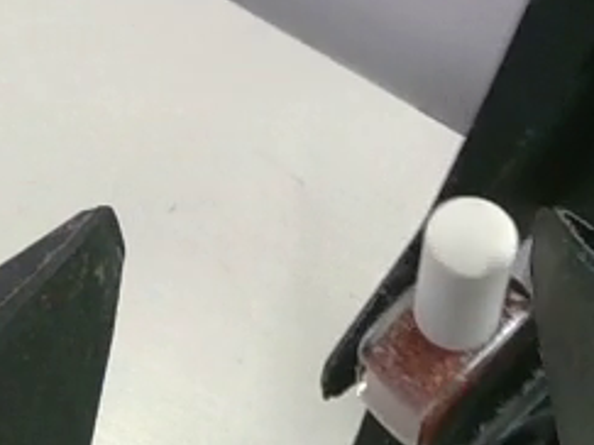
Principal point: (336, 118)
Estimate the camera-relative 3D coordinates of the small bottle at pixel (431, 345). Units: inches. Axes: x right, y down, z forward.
0.7, 1.7, 7.2
